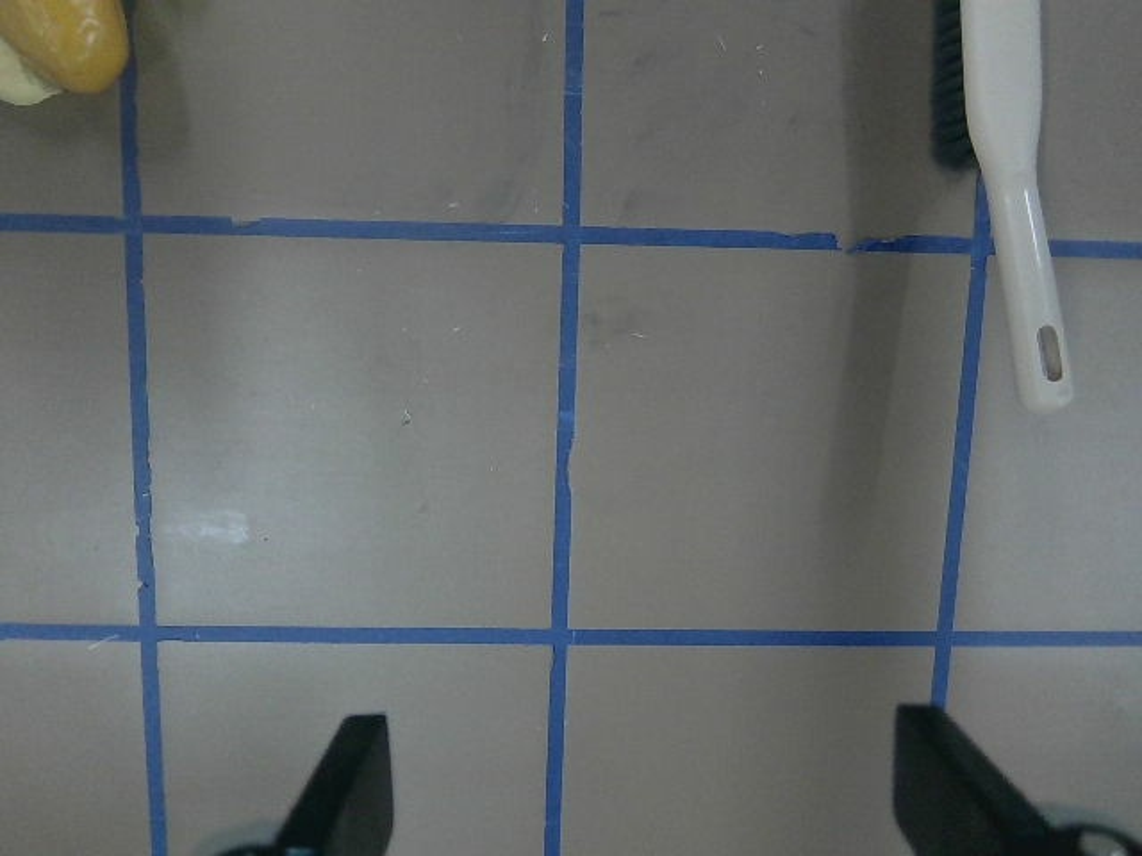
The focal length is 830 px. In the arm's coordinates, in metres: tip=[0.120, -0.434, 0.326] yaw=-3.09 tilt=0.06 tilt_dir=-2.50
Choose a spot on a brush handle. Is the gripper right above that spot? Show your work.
Brush handle: at (1001, 27)
Spot straight below the gripper: (573, 488)
Error right in the picture ≈ 0.216 m
Error up in the picture ≈ 0.235 m
Picture right, in the arm's axes = (cos(yaw), sin(yaw)) = (cos(-3.09), sin(-3.09)) = (-0.999, -0.052)
Picture up, in the arm's axes = (-sin(yaw), cos(yaw)) = (0.052, -0.999)
Move = error right × picture right + error up × picture up = 0.216 × (-0.999, -0.052) + 0.235 × (0.052, -0.999) = (-0.204, -0.246) m
New position = tip + move = (0.120, -0.434) + (-0.204, -0.246) = (-0.084, -0.680) m
Length of the move = √((-0.204)² + (-0.246)²) = 0.320 m
Lined up (within 0.02 m)? 0.320 ≥ 0.02, so no
